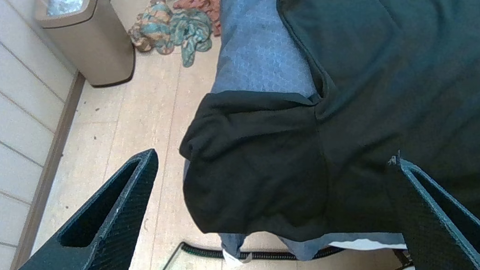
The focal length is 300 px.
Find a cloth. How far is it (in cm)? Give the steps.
Position in the image: (165, 28)
Opposite edges: (136, 18), (211, 45)
Size in the image = sqrt((211 - 136)^2 + (45 - 18)^2) = 80 px
Physical size: about 32.4 cm
Depth = focal length * physical size / size in the image = 300 * 32.4 / 80 = 121.5 cm
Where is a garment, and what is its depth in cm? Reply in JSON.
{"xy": [427, 66], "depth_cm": 28.3}
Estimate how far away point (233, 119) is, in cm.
31.5
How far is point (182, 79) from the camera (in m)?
1.137
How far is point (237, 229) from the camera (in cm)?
39.1
